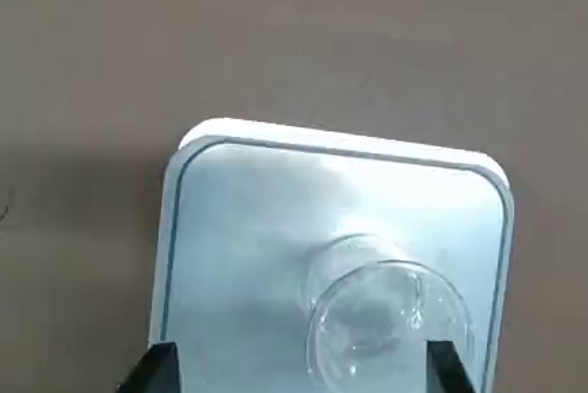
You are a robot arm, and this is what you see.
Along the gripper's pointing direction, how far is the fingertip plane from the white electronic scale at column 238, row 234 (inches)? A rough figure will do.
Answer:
About 2 inches.
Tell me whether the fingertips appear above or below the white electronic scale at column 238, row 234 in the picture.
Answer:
Below.
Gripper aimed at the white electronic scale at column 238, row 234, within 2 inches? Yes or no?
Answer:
Yes.
